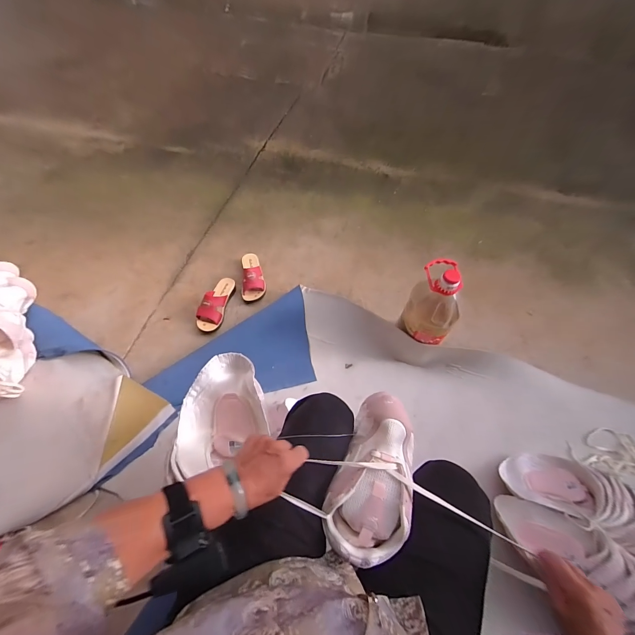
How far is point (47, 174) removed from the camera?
1.605m

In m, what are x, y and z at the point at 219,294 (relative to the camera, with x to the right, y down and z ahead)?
(-0.361, -0.084, 1.112)

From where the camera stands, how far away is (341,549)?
0.410 metres

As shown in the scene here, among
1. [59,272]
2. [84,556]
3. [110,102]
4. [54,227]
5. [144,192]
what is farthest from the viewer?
[110,102]

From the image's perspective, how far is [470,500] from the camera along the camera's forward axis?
1.612 feet

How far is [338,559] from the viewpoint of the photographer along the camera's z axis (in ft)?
1.382

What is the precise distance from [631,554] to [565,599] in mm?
451

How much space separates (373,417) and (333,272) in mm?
846

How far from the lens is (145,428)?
858 millimetres

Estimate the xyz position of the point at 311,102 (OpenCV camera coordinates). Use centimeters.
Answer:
(-3.9, -151.2, 213.4)

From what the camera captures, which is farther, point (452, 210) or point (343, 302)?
point (452, 210)

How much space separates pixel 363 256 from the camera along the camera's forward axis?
130.4 cm

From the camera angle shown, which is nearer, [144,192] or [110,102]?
[144,192]

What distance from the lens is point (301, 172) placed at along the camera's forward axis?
1664 millimetres

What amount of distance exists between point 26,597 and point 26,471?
82.1 centimetres

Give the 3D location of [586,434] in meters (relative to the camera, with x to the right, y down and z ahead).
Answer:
(0.773, 0.335, 0.870)

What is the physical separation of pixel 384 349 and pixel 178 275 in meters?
0.844

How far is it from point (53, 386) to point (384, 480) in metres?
0.998

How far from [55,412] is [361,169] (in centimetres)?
167.0

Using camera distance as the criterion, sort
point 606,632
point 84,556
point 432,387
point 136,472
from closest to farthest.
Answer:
point 84,556 → point 606,632 → point 136,472 → point 432,387

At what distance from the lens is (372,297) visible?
1.204m

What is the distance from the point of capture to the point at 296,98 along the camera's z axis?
2.218 meters
